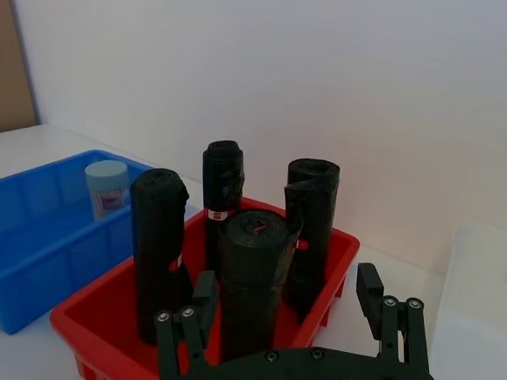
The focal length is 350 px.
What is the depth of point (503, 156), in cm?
36.6
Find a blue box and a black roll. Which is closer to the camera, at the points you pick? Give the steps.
Blue box: pixel (55, 249), depth ≈ 32.0 cm
Black roll: pixel (158, 192), depth ≈ 24.8 cm
Depths: 24.8 < 32.0
Answer: black roll
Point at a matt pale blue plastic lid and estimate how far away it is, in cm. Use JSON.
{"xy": [108, 174], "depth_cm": 42.9}
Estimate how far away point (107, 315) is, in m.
0.292
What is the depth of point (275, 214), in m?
0.234
